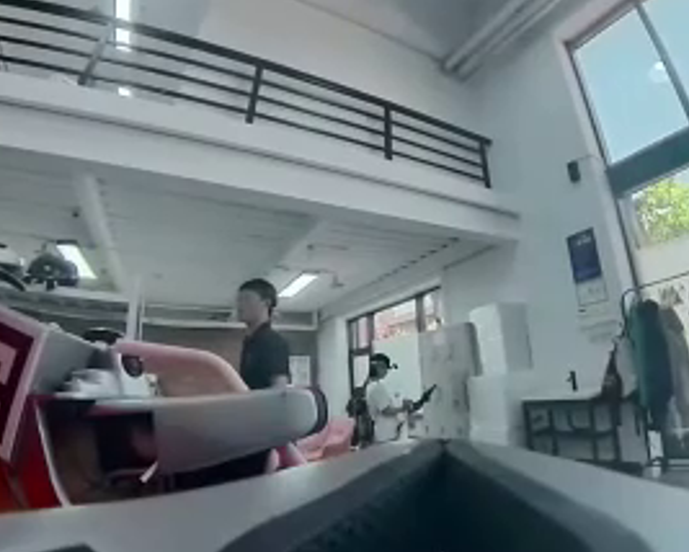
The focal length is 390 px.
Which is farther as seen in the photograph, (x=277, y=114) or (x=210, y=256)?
(x=210, y=256)

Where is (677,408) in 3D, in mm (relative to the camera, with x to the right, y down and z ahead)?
(2414, 1092, 2191)

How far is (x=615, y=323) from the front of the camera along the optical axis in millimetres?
2600

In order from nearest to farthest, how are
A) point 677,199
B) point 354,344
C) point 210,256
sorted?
point 677,199
point 210,256
point 354,344

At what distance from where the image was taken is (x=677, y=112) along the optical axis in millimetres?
2195

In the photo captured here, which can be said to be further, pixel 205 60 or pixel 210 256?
pixel 210 256

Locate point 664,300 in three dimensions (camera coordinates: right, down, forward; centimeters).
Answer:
(241.4, 24.5, 234.6)

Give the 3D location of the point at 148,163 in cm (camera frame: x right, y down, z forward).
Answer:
(-136.0, -72.8, 259.6)

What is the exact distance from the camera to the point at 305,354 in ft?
23.29

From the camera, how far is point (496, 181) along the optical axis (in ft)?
12.60

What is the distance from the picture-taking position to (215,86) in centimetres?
305.6

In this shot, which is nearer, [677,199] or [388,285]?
[677,199]

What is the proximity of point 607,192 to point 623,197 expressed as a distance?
0.14 meters

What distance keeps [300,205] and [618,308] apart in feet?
8.69

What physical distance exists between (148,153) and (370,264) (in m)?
2.90

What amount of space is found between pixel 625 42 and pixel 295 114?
3153mm

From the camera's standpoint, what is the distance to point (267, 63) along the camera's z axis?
310.5 cm

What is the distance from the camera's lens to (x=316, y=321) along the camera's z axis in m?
7.38

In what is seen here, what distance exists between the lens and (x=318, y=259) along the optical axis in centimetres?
457.7

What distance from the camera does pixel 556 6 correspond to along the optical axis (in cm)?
303.8

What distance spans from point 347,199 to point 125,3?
13.374 ft

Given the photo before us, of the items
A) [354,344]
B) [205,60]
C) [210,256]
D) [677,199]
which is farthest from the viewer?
[354,344]

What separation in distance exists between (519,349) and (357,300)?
3.34 m
